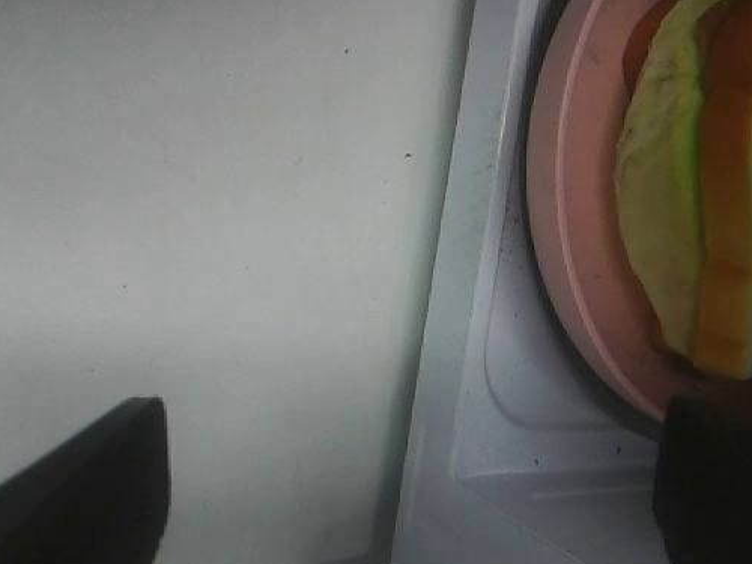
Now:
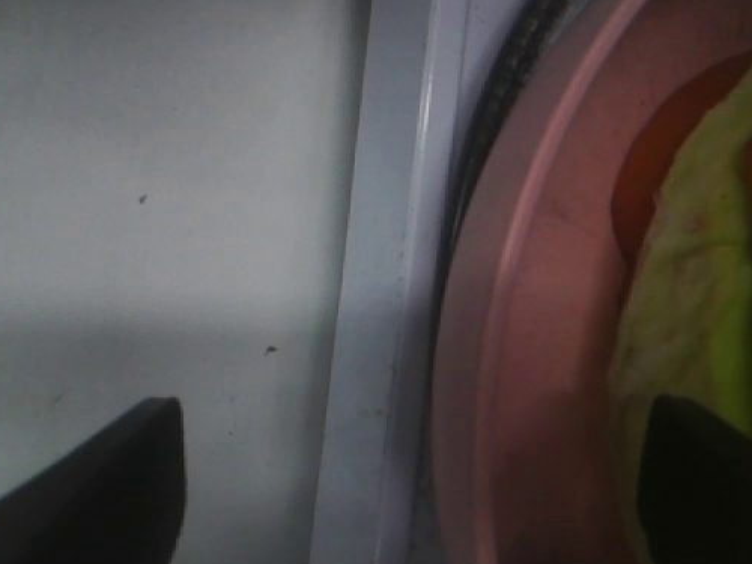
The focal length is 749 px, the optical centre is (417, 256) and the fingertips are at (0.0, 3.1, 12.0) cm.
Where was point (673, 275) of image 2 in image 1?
[655, 91]
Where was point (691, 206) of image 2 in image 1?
[667, 53]
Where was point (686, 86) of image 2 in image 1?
out of view
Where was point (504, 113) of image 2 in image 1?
[567, 0]
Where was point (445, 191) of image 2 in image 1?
[531, 42]
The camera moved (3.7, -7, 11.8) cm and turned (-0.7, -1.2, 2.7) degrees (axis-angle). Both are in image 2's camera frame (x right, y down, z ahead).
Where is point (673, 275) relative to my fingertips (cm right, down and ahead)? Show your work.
In image 1: (655, 91)
Lens distortion: small
Without the rotation = (655, 91) rotated by (0.7, 1.2, -2.7) degrees = (665, 69)
Disparity in y = 69 − 275 = -206 px
Pixels from centre = 69 − 256 = -187 px
Depth = (focal length × move down − pixels from centre × move ahead) ÷ disparity = (749 × (-7) − (-187) × 11.8) ÷ (-206) = (-5243 − (-2206.6)) ÷ (-206) = -3036.4 ÷ (-206) = 14.7 cm
Right of the camera = (x − centre x) × depth ÷ focal length = (673 − 417) × 14.7 ÷ 749 = 5.0 cm
Down from the camera = (y − centre y) × depth ÷ focal length = (275 − 256) × 14.7 ÷ 749 = 0.4 cm
From the fingertips = (right, down, depth) − fingertips = (5.0, 0.4, 14.7) − (0.0, 3.1, 12.0) = (5.0, -2.7, 2.7) cm
Is that point where the fingertips would close? no
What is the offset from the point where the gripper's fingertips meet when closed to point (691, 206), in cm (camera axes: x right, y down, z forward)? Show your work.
In image 1: (667, 53)
Lens distortion: small
Without the rotation = (667, 53) rotated by (0.7, 1.2, -2.7) degrees = (675, 30)
Disparity in y = 30 − 206 = -176 px
Pixels from centre = 30 − 256 = -226 px
Depth = (focal length × move down − pixels from centre × move ahead) ÷ disparity = (749 × (-7) − (-226) × 11.8) ÷ (-176) = (-5243 − (-2666.8)) ÷ (-176) = -2576.2 ÷ (-176) = 14.6 cm
Right of the camera = (x − centre x) × depth ÷ focal length = (691 − 417) × 14.6 ÷ 749 = 5.3 cm
Down from the camera = (y − centre y) × depth ÷ focal length = (206 − 256) × 14.6 ÷ 749 = -1.0 cm
From the fingertips = (right, down, depth) − fingertips = (5.3, -1.0, 14.6) − (0.0, 3.1, 12.0) = (5.3, -4.1, 2.6) cm
Is that point where the fingertips would close? no
